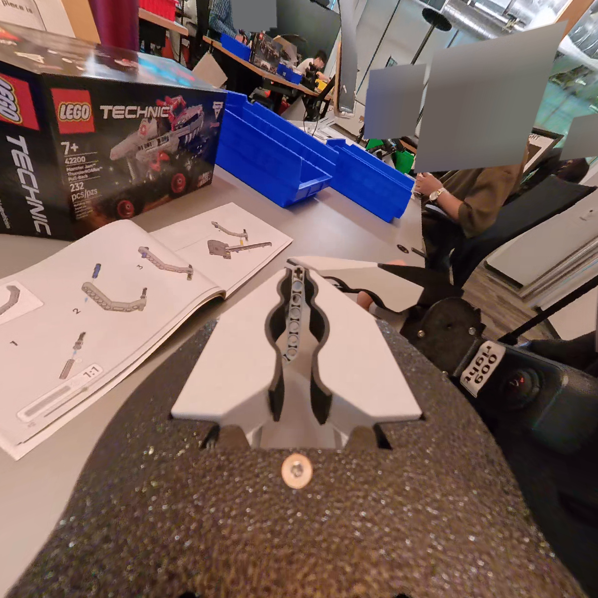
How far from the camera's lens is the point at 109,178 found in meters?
0.255

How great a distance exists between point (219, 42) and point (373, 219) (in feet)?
10.506

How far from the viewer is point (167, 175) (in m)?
0.333

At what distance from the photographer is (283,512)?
0.146 ft

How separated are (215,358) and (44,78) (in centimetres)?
24.2

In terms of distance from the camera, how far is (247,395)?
0.225ft

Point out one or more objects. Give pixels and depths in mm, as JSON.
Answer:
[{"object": "black set box", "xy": [129, 145], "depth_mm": 257}, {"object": "grey table", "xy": [339, 226], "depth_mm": 564}, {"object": "open instruction booklet", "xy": [113, 291], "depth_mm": 219}, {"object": "person", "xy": [469, 200], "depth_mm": 989}]

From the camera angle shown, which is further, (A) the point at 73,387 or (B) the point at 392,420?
(A) the point at 73,387

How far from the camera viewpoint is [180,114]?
0.301m

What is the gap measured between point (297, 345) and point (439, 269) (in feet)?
4.171

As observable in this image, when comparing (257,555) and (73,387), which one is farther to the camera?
(73,387)

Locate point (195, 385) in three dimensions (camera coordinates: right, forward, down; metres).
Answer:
(-0.030, 0.072, 0.025)

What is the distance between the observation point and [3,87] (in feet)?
0.549

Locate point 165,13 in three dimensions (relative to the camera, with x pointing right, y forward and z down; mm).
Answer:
(-830, 1560, -1775)

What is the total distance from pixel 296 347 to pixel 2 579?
17.3cm

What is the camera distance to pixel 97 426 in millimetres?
167

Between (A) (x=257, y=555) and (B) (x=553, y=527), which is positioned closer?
(A) (x=257, y=555)

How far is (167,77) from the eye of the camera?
289mm
